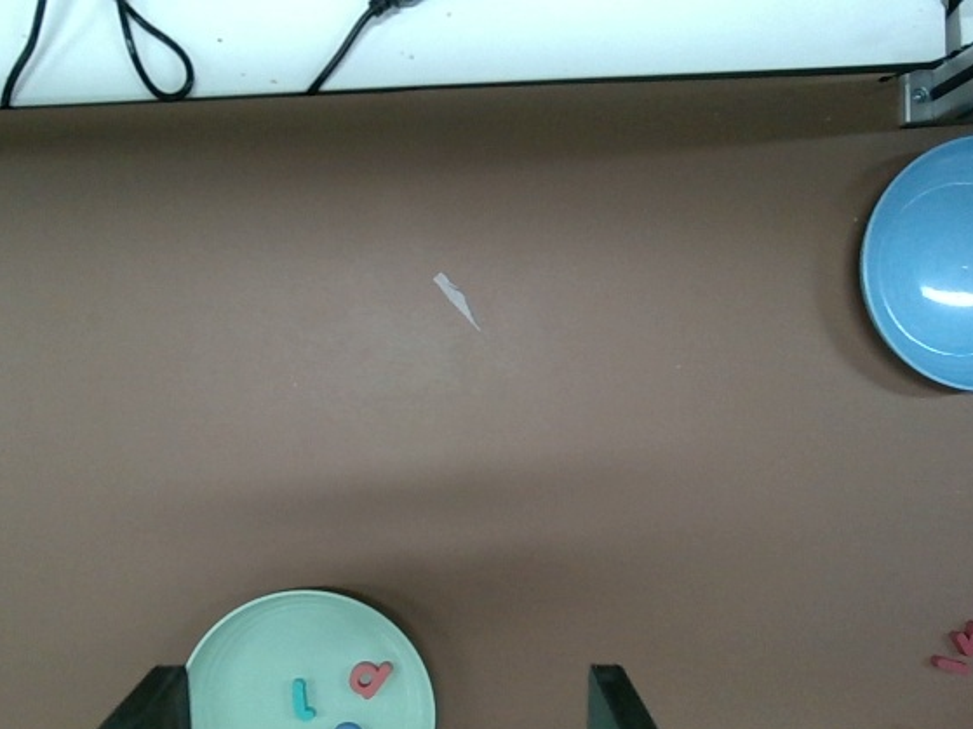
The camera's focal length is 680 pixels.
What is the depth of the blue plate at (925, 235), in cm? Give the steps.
Actual size ≈ 17.2 cm
Edges: (923, 155), (923, 373)
Size in pixels = 373 - 155 = 218 px
Distance = focal length * actual size / size in pixels = 680 * 17.2 / 218 = 53.7 cm
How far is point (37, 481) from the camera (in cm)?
52.8
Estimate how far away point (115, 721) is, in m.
0.12
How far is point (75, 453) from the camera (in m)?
0.53
